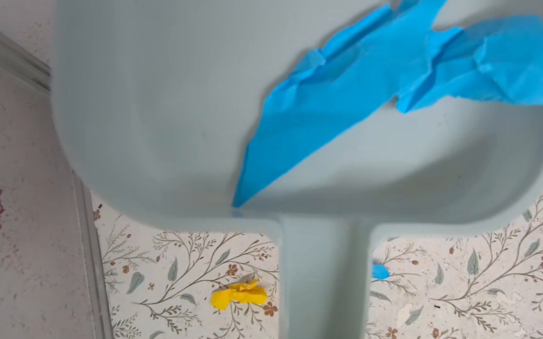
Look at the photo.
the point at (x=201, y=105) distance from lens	0.103 meters
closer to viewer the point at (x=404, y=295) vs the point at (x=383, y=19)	The point at (x=383, y=19)
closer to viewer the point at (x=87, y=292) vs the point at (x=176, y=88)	The point at (x=176, y=88)
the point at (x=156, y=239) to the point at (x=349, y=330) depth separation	0.436 meters
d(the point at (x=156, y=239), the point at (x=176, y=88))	0.446 meters
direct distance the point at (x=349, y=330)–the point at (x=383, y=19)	0.085 meters
